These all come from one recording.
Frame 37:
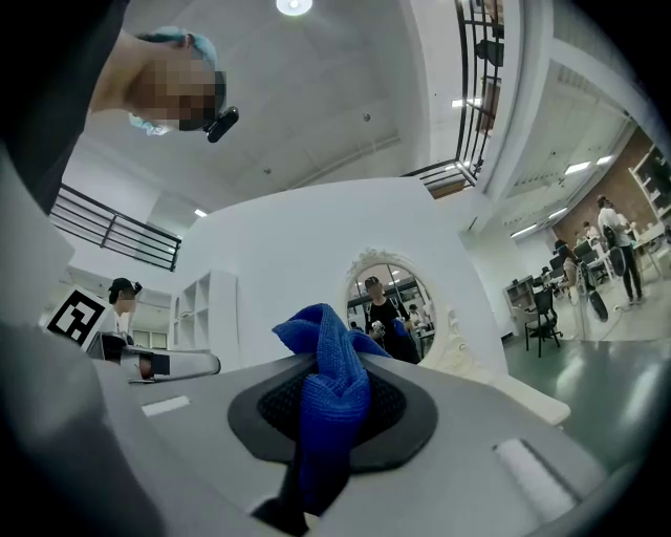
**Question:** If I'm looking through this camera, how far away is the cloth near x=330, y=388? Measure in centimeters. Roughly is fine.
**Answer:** Approximately 7 centimeters.

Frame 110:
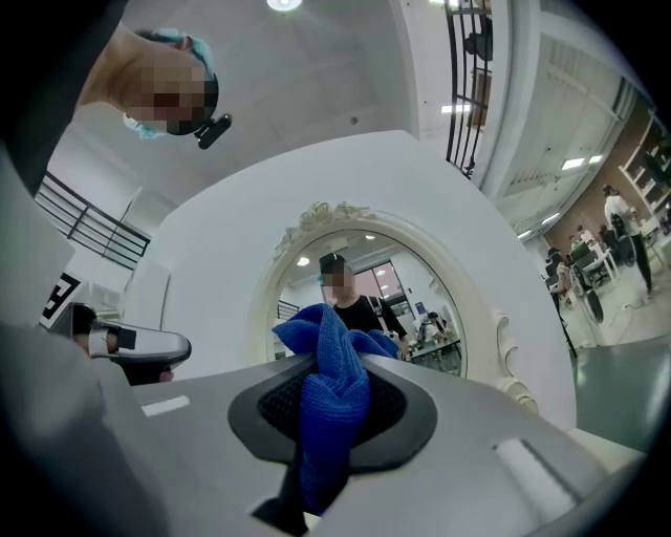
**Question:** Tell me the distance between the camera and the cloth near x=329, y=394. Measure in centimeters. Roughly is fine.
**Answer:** Approximately 6 centimeters.

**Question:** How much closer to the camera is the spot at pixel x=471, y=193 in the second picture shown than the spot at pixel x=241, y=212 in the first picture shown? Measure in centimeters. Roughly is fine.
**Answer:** 137 centimeters.

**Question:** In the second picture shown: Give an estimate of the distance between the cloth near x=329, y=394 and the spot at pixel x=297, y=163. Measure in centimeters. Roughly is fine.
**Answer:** Approximately 94 centimeters.

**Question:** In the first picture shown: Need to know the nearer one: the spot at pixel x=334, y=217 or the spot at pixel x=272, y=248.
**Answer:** The spot at pixel x=334, y=217.

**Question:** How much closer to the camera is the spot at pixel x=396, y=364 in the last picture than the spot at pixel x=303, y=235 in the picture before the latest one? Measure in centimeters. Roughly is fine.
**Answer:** 109 centimeters.

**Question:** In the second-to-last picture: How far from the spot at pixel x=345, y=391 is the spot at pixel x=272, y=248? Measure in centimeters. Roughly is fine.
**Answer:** Approximately 135 centimeters.

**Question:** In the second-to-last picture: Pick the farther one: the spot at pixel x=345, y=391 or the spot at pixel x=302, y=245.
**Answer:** The spot at pixel x=302, y=245.

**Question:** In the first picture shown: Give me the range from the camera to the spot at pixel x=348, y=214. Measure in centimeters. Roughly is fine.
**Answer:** Approximately 106 centimeters.

